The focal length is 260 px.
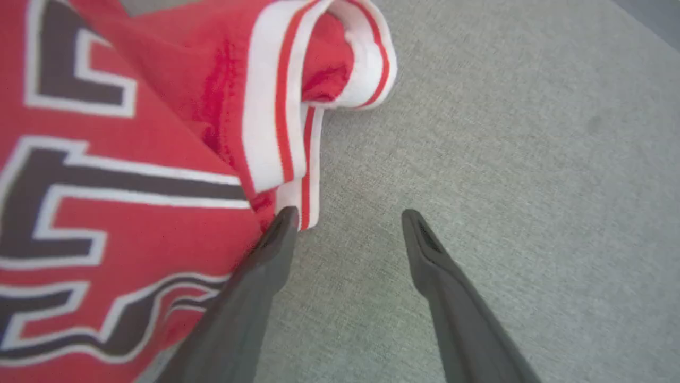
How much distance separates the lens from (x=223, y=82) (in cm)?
8.0

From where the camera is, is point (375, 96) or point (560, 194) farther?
point (560, 194)

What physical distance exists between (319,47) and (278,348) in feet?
0.410

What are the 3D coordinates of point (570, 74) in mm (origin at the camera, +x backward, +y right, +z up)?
(-153, 138, 70)

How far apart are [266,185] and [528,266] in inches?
5.20

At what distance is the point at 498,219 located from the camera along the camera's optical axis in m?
0.131

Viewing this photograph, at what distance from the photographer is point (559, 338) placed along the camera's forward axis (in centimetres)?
12.7

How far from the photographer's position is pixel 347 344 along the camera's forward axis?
0.117 meters

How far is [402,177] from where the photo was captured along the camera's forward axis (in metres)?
0.129

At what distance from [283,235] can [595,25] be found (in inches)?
9.44

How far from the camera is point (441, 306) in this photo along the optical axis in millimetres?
71

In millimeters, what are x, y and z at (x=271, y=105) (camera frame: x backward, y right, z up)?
(-84, -22, 27)

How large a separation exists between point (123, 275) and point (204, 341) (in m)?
0.027

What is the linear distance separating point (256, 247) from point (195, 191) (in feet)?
0.092

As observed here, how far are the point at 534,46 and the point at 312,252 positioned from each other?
0.576 ft

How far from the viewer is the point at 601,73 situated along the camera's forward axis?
158mm

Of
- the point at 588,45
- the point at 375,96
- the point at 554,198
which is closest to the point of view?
the point at 375,96

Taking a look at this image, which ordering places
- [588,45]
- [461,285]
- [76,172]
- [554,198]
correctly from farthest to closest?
[588,45], [554,198], [461,285], [76,172]

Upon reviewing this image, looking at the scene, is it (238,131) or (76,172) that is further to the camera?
(238,131)

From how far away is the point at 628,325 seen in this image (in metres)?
0.133

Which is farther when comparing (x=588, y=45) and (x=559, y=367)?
(x=588, y=45)

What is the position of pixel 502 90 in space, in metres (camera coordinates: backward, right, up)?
(-0.143, 0.089, 0.055)

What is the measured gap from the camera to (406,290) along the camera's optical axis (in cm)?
12.2
